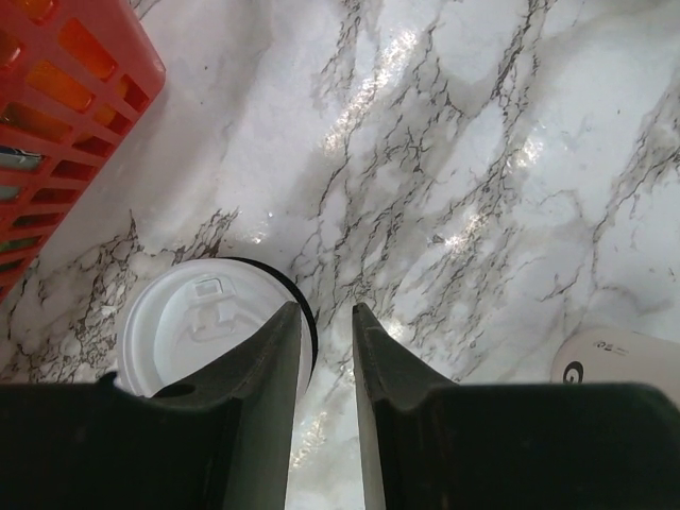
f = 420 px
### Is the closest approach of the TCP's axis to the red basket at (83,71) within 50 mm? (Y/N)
N

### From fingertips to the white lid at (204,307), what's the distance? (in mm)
79 mm

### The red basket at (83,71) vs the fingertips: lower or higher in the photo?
higher

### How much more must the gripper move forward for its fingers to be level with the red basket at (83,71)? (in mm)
56 mm

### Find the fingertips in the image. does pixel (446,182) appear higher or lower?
higher

